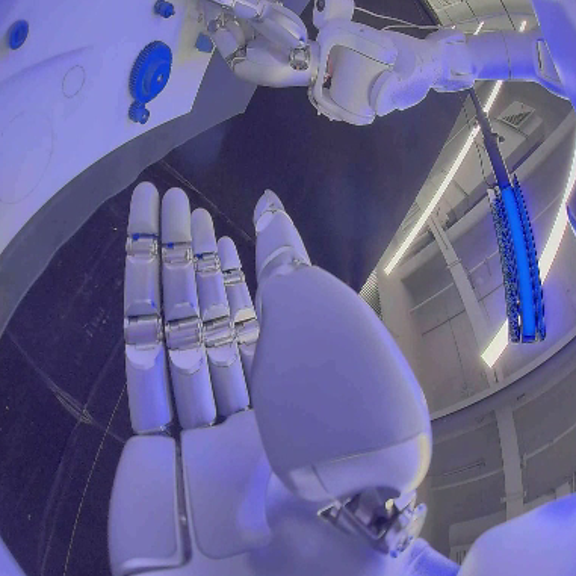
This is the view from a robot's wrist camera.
Check: the surface at <470, 306> nearer than 300 cm to camera?
[a] Yes
[b] No
a

Work out how far the surface at <353, 257> is from the camera's viewpoint.
[a] 134 cm
[b] 62 cm
a

distance from camera to the surface at <229, 182>?
[a] 148 cm
[b] 98 cm
b

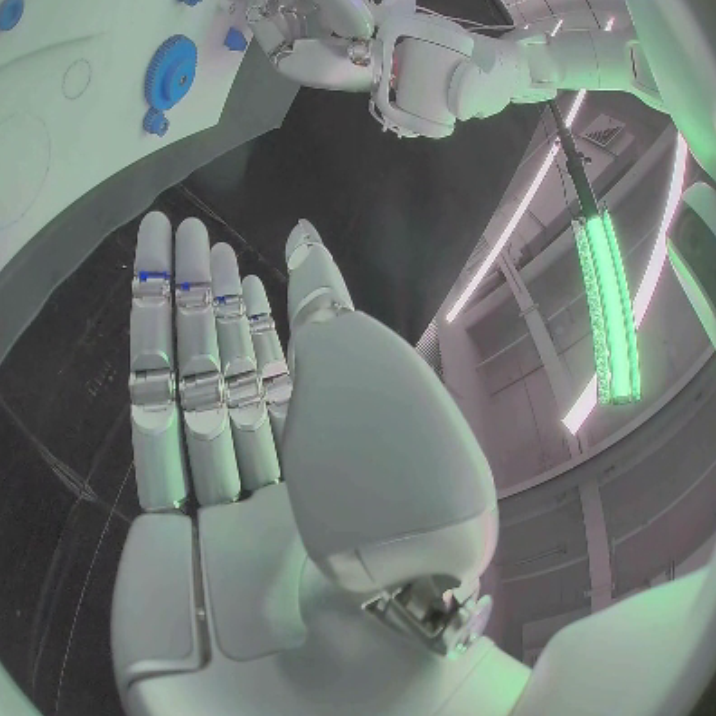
Check: the surface at <400, 154> nearer than 43 cm to camera?
[a] Yes
[b] No
b

Work out how far the surface at <178, 150> is from the camera's viewpoint.
[a] 22 cm
[b] 11 cm
[c] 3 cm
[d] 6 cm
a

distance from camera to the surface at <136, 103>?
[a] 16 cm
[b] 25 cm
[c] 10 cm
c

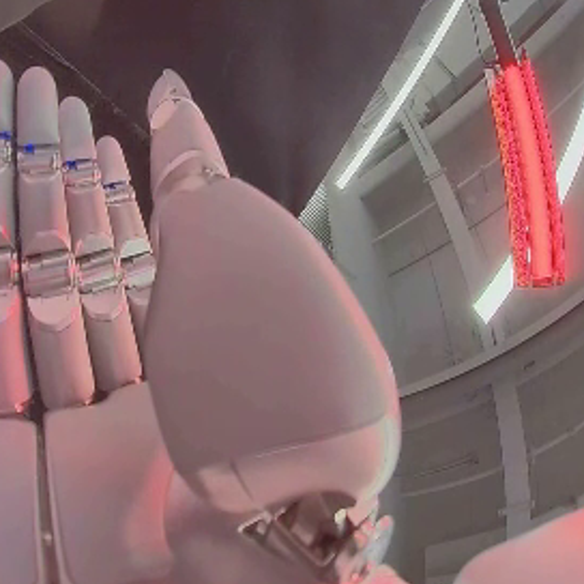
Check: the surface at <316, 76> nearer than 50 cm to camera?
[a] No
[b] Yes
a

Work out how far the surface at <228, 123> is from the camera's viewpoint.
[a] 626 cm
[b] 348 cm
[c] 194 cm
[d] 108 cm
d

distance from camera to the surface at <213, 33>?
[a] 51 cm
[b] 84 cm
[c] 139 cm
[d] 229 cm
b

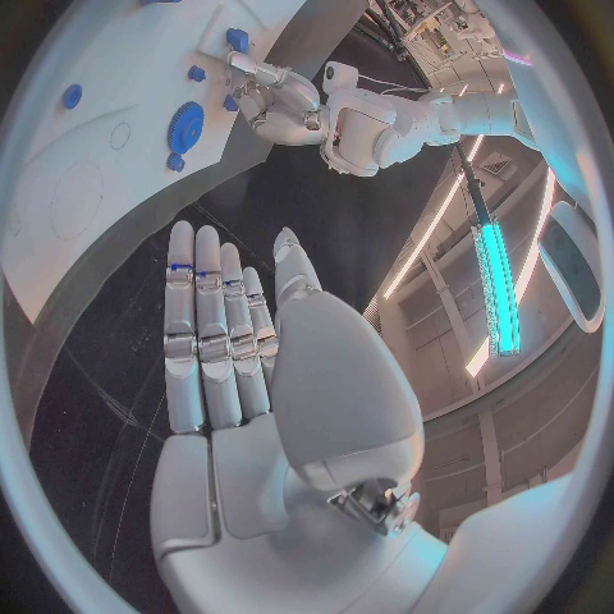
Check: the surface at <429, 267> nearer than 100 cm to camera?
[a] No
[b] Yes
a

Work out how far the surface at <260, 248> is from the camera's viewpoint.
[a] 204 cm
[b] 107 cm
[c] 387 cm
b

distance from camera to the surface at <422, 293>?
[a] 170 cm
[b] 239 cm
b

